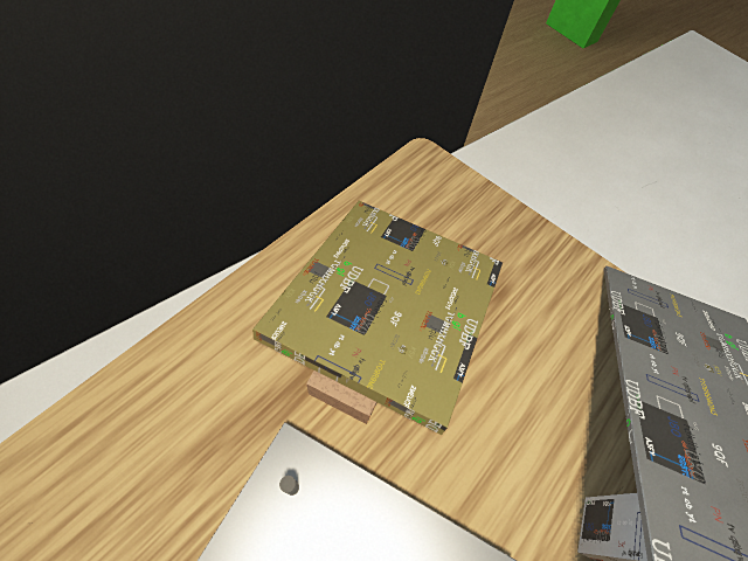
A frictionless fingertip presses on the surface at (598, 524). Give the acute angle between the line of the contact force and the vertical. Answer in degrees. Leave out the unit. 90
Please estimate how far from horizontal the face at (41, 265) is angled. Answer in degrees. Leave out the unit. 90
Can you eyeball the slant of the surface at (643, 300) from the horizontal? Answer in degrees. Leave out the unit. 21
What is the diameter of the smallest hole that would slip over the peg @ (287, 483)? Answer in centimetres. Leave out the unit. 0.7
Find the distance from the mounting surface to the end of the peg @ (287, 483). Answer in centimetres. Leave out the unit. 2.8
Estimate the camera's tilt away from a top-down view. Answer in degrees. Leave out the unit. 30
